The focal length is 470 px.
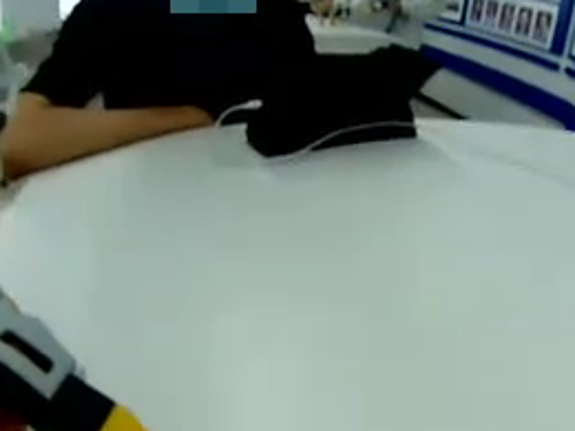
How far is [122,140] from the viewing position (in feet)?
1.944

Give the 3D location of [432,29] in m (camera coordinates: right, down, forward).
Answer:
(1.214, -1.757, 3.879)

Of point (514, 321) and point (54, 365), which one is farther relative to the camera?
point (514, 321)

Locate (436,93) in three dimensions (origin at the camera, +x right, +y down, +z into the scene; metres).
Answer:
(1.264, -1.133, 3.915)

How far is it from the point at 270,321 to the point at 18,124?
1.528ft

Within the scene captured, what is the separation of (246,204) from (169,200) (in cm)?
7.8

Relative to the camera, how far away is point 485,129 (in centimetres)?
71.0

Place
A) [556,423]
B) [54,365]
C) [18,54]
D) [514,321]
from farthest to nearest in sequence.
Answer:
[18,54] > [514,321] > [556,423] > [54,365]

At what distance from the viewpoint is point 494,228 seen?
0.403m

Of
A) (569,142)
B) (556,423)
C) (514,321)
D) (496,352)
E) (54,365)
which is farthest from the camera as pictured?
(569,142)

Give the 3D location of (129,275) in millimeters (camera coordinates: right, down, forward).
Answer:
(-119, 39, 333)

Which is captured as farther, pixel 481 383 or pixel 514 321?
pixel 514 321

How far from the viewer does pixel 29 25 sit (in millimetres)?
3674

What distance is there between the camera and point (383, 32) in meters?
2.331

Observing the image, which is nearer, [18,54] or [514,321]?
[514,321]

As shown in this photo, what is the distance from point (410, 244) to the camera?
1.223 ft

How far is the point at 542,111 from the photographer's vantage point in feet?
8.692

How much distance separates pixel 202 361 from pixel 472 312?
18.2 cm

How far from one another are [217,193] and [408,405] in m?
0.293

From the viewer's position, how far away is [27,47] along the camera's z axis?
3.743m

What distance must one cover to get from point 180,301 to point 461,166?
38.8 cm

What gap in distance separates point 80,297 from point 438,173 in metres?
0.394

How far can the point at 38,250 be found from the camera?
370 millimetres
